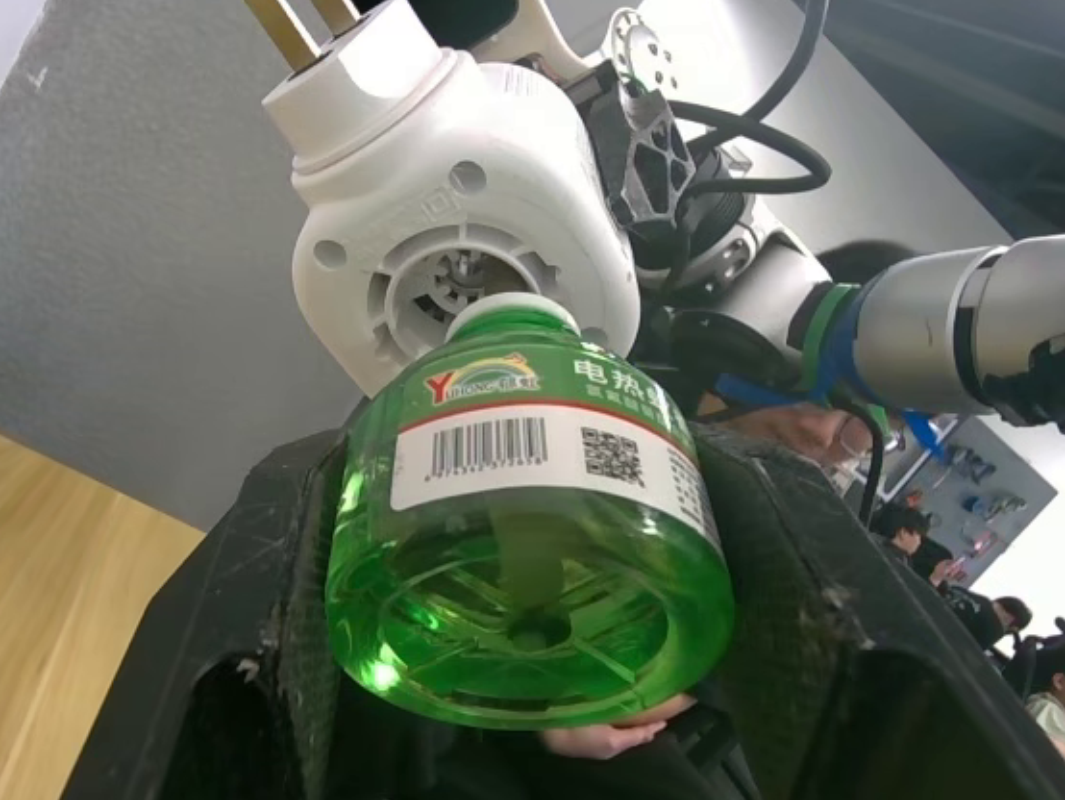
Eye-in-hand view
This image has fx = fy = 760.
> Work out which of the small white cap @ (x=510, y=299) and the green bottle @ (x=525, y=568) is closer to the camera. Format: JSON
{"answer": "green bottle"}
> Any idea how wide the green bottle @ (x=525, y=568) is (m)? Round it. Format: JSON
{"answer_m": 0.04}
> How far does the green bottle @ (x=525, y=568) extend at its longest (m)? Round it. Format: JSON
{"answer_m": 0.05}
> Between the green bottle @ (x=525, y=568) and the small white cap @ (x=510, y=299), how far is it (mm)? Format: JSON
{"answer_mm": 44}
